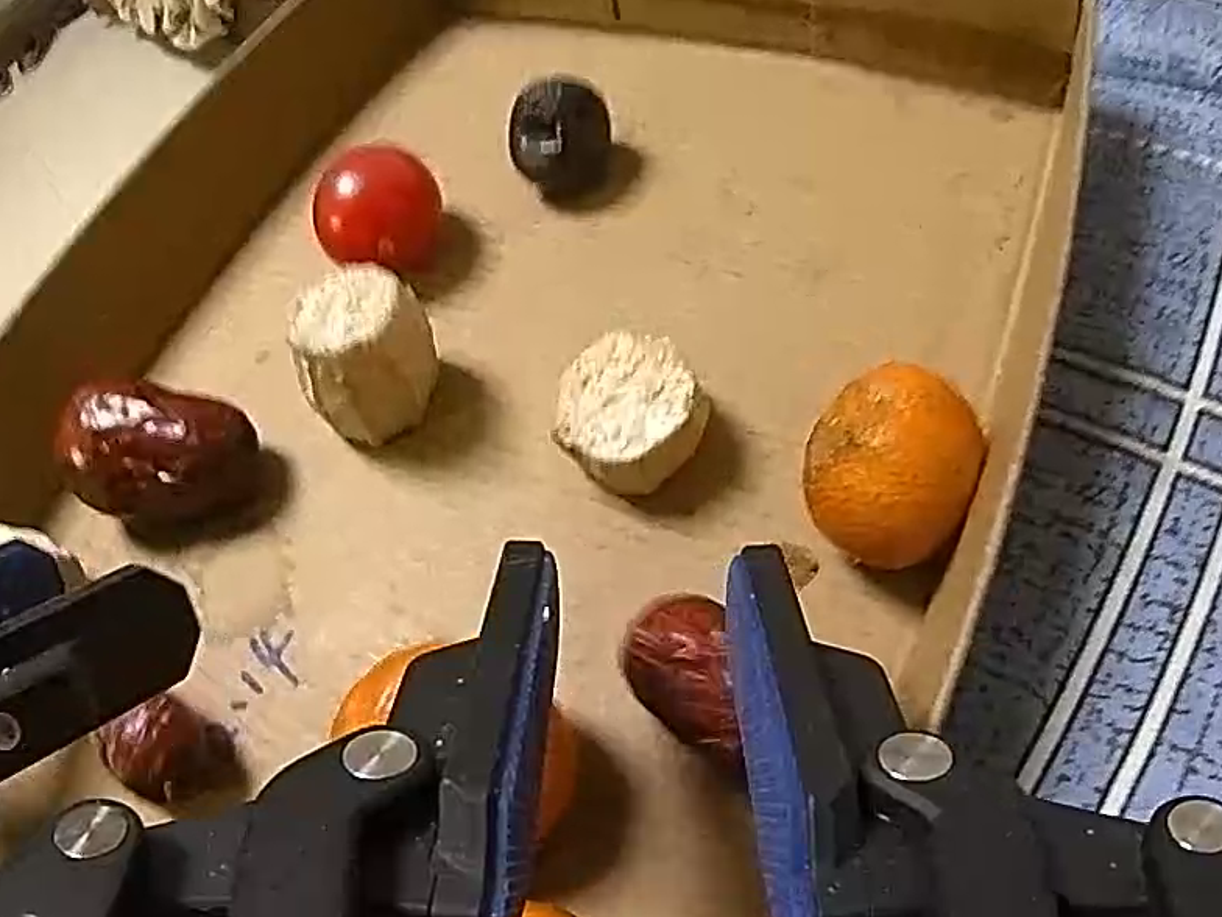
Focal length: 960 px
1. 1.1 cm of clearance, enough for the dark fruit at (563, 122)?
No.
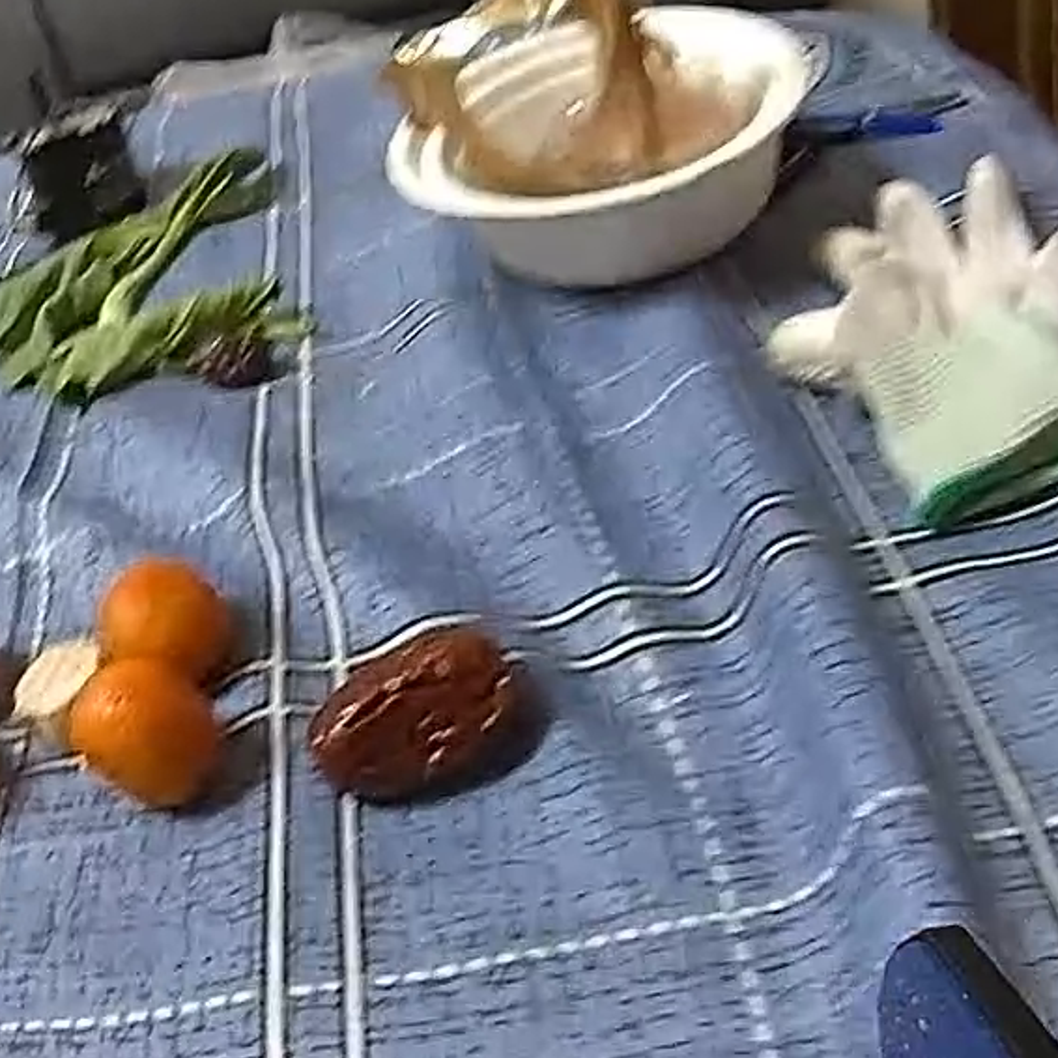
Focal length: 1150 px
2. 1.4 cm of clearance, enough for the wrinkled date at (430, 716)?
No.
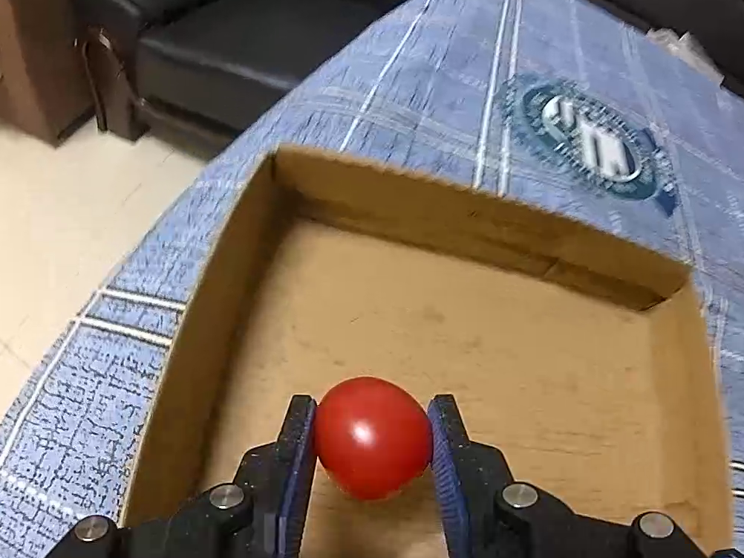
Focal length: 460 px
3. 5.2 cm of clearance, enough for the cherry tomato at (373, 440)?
Yes.
